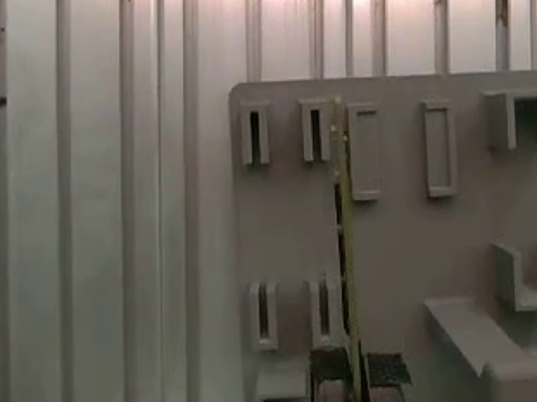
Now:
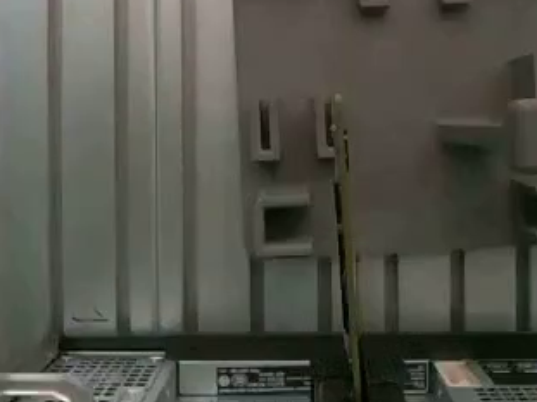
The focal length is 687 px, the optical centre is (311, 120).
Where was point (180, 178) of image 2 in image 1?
[183, 352]
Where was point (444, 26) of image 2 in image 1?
[430, 214]
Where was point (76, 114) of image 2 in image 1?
[86, 293]
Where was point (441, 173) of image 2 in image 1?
[427, 349]
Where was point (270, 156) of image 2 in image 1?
[268, 344]
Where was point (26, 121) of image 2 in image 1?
[39, 300]
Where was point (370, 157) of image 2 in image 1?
[361, 335]
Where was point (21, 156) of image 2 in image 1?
[34, 332]
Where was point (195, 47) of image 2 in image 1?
[197, 229]
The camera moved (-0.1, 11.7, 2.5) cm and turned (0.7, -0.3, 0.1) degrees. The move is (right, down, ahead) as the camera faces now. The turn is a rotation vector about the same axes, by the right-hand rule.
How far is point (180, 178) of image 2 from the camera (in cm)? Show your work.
Same point in image 1: (183, 352)
Lens distortion: small
Without the rotation = (183, 352) rotated by (-0.7, 0.3, -0.1) degrees = (187, 361)
Shift in y = 361 - 178 = 183 px
Pixels from centre = 361 - 120 = 241 px
Depth = (focal length × move down - pixels from centre × move ahead) / shift = (687 × 11.7 - 241 × 2.5) / 183 = (8037.9 - 602.5) / 183 = 7435.4 / 183 = 40.6 cm
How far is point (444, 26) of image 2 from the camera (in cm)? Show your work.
Same point in image 1: (430, 214)
Lens distortion: small
Without the rotation = (430, 214) rotated by (-0.7, 0.3, -0.1) degrees = (434, 222)
Shift in y = 222 - 26 = 196 px
Pixels from centre = 222 - 120 = 102 px
Depth = (focal length × move down - pixels from centre × move ahead) / shift = (687 × 11.7 - 102 × 2.5) / 196 = (8037.9 - 255) / 196 = 7782.9 / 196 = 39.7 cm
